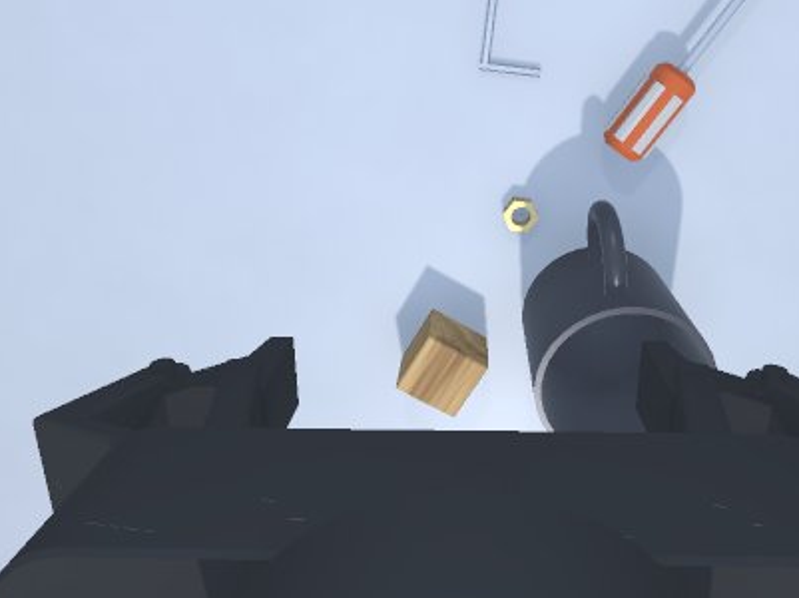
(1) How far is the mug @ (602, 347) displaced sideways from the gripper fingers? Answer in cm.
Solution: Right 7.6 cm
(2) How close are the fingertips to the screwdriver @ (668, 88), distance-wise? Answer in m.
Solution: Approx. 0.210 m
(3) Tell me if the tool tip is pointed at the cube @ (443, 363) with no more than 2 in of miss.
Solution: No
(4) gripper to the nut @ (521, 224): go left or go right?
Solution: Right
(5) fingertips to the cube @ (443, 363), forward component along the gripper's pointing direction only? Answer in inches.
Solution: Approx. 6.9 in
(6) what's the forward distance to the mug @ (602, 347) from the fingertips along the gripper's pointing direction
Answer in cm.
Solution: Approx. 20.7 cm
